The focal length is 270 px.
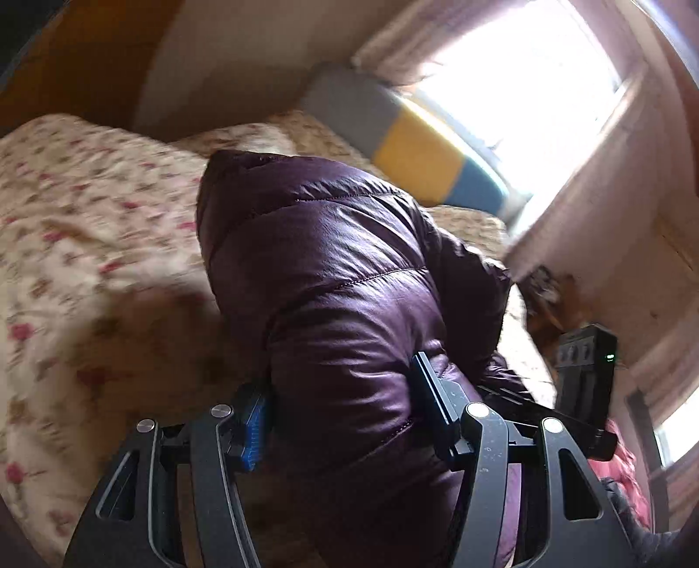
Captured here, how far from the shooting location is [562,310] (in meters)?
1.673

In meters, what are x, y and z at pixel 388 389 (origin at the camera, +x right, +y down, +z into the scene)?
(0.014, 0.034, 0.091)

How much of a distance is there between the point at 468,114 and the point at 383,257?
154.9 centimetres

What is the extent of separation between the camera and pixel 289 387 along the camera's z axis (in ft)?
0.293

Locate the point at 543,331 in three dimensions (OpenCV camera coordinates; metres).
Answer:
(1.393, 0.282, 1.552)

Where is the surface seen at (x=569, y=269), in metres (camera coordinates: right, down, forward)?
(1.946, -0.201, 1.796)

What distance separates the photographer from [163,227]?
0.244m

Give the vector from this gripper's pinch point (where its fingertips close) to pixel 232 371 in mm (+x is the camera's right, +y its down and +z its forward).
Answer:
(-96, 31, 70)

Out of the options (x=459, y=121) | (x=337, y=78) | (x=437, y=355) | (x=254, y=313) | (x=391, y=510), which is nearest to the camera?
(x=391, y=510)

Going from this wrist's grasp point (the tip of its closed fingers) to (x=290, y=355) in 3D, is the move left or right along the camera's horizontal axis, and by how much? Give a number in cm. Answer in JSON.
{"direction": "left", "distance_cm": 2.0}

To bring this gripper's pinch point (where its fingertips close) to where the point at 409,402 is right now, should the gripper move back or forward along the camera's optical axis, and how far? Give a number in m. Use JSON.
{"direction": "back", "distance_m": 0.036}

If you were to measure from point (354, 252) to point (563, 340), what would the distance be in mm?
293

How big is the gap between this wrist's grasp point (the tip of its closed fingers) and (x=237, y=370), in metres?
0.122

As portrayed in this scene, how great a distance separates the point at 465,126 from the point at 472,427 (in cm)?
157.6

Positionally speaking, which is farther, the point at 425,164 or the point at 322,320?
the point at 425,164

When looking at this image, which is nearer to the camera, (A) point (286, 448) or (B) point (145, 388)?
(A) point (286, 448)

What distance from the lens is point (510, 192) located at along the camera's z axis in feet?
4.536

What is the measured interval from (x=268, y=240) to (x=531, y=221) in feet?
5.527

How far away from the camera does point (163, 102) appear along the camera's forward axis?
886mm

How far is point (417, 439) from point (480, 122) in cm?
165.5

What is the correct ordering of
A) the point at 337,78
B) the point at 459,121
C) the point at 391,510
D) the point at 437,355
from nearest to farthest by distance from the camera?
1. the point at 391,510
2. the point at 437,355
3. the point at 337,78
4. the point at 459,121

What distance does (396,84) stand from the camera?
2.938ft

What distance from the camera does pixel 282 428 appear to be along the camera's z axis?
0.089m

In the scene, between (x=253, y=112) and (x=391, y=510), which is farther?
(x=253, y=112)

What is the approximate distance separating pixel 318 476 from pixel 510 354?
2.155 feet

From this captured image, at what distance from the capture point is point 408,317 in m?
0.118

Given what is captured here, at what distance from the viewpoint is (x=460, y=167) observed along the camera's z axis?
3.447 feet
